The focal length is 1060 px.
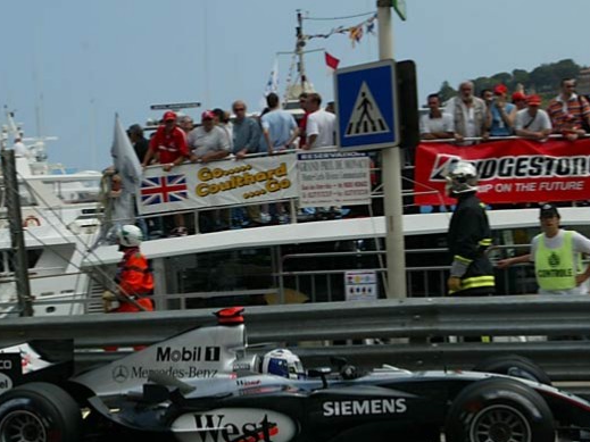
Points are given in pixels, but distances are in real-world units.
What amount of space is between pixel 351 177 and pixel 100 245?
11.8ft

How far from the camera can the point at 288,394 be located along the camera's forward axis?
6.06 metres

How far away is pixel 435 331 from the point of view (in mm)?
7247

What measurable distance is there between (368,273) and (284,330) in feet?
6.96

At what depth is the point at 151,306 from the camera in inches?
339

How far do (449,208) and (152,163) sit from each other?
3415 millimetres

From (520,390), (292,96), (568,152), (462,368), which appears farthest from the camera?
(292,96)

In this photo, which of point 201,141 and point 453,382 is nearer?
point 453,382

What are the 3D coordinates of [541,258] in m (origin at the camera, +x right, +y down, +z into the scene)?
(1.92, 0.29, 8.29)

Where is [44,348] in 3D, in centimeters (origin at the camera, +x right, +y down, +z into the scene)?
(-161, 82, 682)

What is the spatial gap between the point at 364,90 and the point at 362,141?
39 cm

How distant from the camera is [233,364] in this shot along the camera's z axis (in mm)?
6368

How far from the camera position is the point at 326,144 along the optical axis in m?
12.0

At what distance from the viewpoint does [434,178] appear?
1168 cm

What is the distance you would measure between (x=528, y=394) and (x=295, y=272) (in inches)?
230

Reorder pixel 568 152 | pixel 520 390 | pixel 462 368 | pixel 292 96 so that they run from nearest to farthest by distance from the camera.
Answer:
pixel 520 390 → pixel 462 368 → pixel 568 152 → pixel 292 96

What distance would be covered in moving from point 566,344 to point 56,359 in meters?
3.38

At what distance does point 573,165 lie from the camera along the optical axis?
11652 mm

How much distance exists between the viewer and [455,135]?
11714 mm

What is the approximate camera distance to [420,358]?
7288mm

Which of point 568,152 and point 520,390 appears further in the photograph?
point 568,152

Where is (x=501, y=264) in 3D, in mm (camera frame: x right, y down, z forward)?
(1723, 360, 8883)
